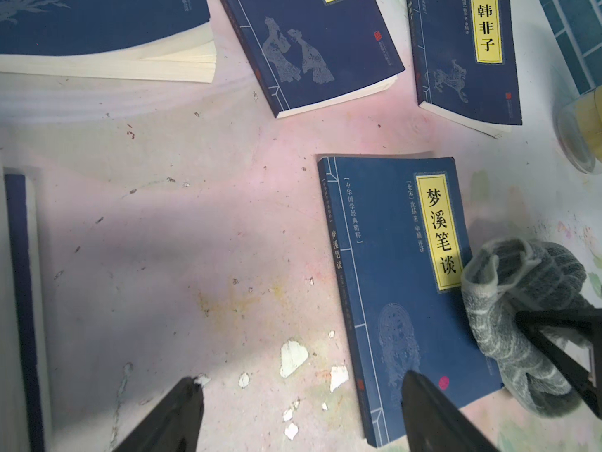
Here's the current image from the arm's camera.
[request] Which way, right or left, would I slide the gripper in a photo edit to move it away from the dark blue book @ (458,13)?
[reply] left
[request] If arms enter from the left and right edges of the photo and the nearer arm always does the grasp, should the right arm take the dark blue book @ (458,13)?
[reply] yes
